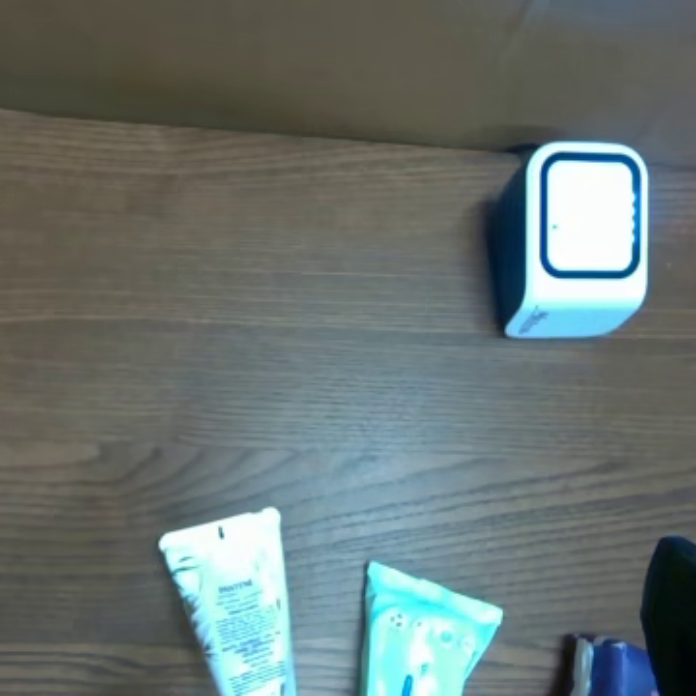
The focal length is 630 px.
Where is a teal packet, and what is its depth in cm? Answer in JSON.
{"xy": [432, 627], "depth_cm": 38.7}
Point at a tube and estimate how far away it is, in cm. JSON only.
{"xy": [221, 553], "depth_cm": 38.4}
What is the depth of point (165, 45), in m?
0.433
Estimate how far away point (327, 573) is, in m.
0.413
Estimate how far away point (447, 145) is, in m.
0.524
